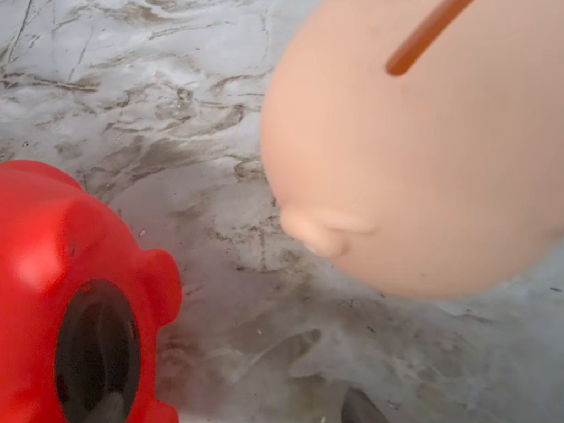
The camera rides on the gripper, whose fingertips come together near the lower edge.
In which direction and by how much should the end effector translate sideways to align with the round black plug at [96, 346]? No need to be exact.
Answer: 0.04 m left
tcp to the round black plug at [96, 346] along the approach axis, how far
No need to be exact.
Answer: 0.01 m
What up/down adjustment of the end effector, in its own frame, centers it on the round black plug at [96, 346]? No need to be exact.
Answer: 0.01 m up
